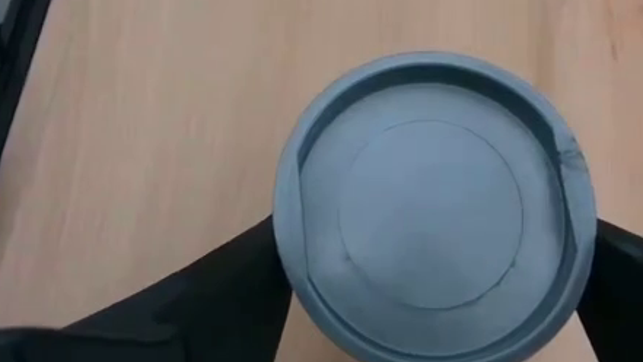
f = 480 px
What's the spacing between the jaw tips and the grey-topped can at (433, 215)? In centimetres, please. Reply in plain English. Right now, the grey-topped can at (433, 215) is 0.9 cm from the gripper tips.
